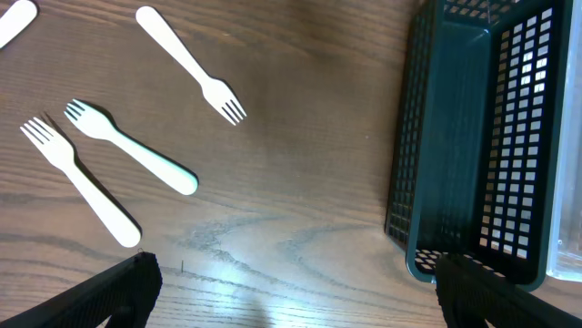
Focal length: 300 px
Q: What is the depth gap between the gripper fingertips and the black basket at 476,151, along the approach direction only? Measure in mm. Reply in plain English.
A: For the fingertips to be even with the black basket at 476,151, the arm must advance 246 millimetres.
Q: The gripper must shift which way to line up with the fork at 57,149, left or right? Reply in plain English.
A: In this image, the fork at 57,149 sits on the gripper's left.
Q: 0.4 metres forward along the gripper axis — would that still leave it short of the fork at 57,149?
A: No.
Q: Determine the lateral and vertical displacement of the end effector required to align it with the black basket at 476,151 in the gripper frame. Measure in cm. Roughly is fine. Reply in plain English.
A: Aligning the claw with the black basket at 476,151 in the gripper's own frame takes 21 centimetres to the right and 7 centimetres down.
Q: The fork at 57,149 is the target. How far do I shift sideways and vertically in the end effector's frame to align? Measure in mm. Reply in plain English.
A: The alignment correction needed for the fork at 57,149 in gripper coordinates is 244 millimetres to the left and 48 millimetres down.
